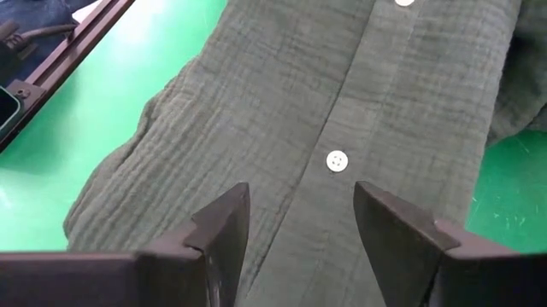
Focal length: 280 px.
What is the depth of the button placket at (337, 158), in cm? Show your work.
Actual size ~ 1.2 cm
Edge pixels: (337, 150), (337, 172)
Size in the image = 172 - 150 = 22 px
Distance from the camera = focal length * actual size / size in the image = 280 * 1.2 / 22 = 15.3 cm
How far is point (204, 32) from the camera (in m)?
0.24
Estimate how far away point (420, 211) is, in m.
0.08
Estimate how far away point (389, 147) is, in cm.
14.1
